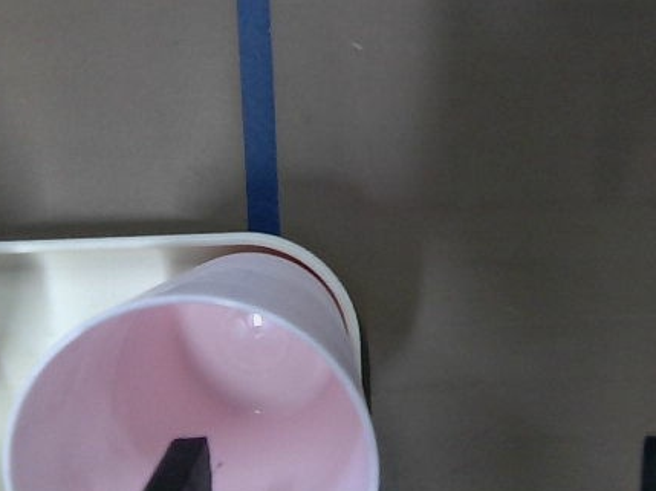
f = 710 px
how far forward along the gripper's axis is the pink cup relative to the finger tips -> ~6.8 cm
Estimate how far the pink cup sits to the left or right of the gripper tips. -> left 5.8 cm
